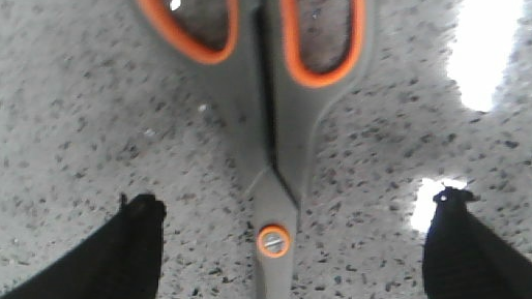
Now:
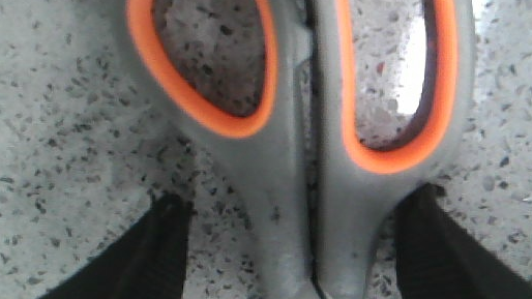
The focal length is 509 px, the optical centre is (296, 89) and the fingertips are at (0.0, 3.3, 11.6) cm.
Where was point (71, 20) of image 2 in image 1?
out of view
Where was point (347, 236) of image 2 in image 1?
[295, 133]
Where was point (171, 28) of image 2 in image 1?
out of view
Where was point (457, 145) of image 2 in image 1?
[372, 64]
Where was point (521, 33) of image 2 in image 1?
out of view
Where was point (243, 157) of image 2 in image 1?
[218, 78]
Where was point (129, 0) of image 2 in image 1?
out of view
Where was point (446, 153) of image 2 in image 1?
[362, 69]
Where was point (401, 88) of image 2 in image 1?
[333, 27]
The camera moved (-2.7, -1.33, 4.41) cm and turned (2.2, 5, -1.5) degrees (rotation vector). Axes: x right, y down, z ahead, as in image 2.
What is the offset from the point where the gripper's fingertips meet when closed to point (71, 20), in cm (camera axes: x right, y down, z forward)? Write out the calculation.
In image 1: out of view, so can't triangulate
Estimated depth ≈ 12.0 cm
Right of the camera = (x − centre x) × depth ÷ focal length = (71 − 296) × 12.0 ÷ 509 = -5.3 cm
Down from the camera = (y − centre y) × depth ÷ focal length = (20 − 89) × 12.0 ÷ 509 = -1.6 cm
From the fingertips = (right, down, depth) − fingertips = (-5.3, -1.6, 12.0) − (0.0, 3.3, 11.6) = (-5.3, -4.9, 0.4) cm
Between the fingers? no
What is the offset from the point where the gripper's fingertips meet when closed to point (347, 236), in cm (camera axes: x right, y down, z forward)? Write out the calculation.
In image 1: (295, 133)
Lens distortion: small
With the camera's turn undone = (295, 133) rotated by (-2.2, -5, 1.5) degrees = (249, 152)
Parallax in x = 249 − 347 = -98 px
Pixels from centre = 249 − 296 = -47 px
Depth = (focal length × move right − pixels from centre × move ahead) ÷ parallax = (509 × (-2.7) − (-47) × 4.41) ÷ (-98) = (-1374.3 − (-207.27)) ÷ (-98) = -1167.03 ÷ (-98) = 11.9 cm
Right of the camera = (x − centre x) × depth ÷ focal length = (347 − 296) × 11.9 ÷ 509 = 1.2 cm
Down from the camera = (y − centre y) × depth ÷ focal length = (236 − 89) × 11.9 ÷ 509 = 3.4 cm
From the fingertips = (right, down, depth) − fingertips = (1.2, 3.4, 11.9) − (0.0, 3.3, 11.6) = (1.2, 0.1, 0.3) cm
Between the fingers? yes
